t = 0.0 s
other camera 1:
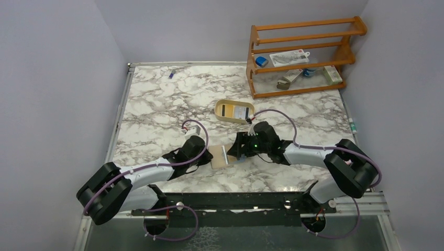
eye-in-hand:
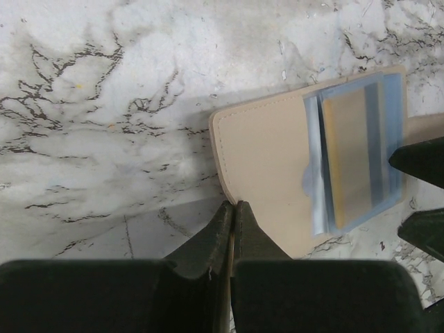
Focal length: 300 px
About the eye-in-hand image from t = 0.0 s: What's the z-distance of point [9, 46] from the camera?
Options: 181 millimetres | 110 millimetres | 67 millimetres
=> 110 millimetres
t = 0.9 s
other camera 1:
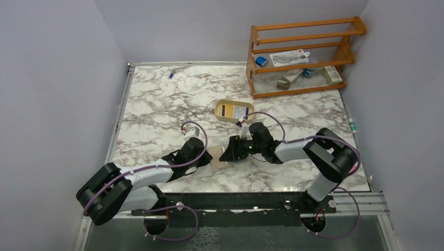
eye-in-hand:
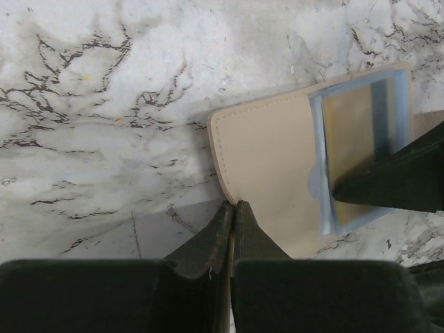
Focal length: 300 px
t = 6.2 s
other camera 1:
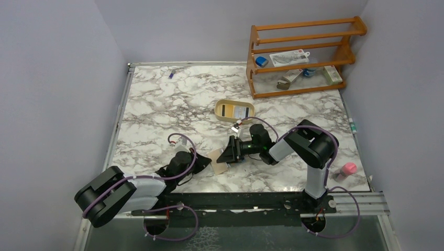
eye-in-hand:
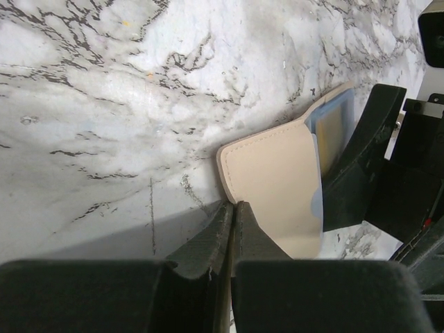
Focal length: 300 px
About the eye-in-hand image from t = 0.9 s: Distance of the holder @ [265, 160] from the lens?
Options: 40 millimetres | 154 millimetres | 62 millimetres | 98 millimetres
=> 154 millimetres
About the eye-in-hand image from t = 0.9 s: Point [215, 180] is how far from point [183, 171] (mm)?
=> 17 millimetres
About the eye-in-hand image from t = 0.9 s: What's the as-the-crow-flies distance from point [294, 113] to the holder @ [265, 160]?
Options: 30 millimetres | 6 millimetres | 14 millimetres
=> 30 millimetres
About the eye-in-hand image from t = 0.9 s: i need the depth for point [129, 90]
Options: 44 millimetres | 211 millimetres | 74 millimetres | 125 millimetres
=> 125 millimetres
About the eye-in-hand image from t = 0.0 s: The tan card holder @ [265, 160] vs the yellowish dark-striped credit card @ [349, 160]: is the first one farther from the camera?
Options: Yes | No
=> No
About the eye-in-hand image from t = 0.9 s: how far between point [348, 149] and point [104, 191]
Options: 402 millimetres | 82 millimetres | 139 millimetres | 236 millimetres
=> 139 millimetres
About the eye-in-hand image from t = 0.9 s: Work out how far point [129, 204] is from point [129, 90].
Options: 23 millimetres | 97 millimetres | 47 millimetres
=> 47 millimetres
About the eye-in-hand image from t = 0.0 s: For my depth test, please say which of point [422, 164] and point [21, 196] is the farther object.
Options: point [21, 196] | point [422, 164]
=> point [422, 164]
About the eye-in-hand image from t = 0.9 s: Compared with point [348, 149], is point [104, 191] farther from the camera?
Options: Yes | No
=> No
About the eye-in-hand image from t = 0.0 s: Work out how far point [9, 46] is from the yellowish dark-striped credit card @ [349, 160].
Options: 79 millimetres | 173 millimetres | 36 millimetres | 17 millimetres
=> 173 millimetres
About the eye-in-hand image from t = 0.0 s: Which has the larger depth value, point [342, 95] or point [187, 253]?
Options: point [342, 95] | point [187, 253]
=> point [342, 95]
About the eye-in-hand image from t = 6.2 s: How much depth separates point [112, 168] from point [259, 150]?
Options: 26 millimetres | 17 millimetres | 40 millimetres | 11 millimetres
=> 40 millimetres
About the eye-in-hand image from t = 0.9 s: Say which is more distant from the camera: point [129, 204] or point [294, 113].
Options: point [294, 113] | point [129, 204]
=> point [294, 113]
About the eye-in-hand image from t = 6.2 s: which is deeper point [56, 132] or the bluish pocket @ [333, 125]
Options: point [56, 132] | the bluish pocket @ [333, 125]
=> the bluish pocket @ [333, 125]
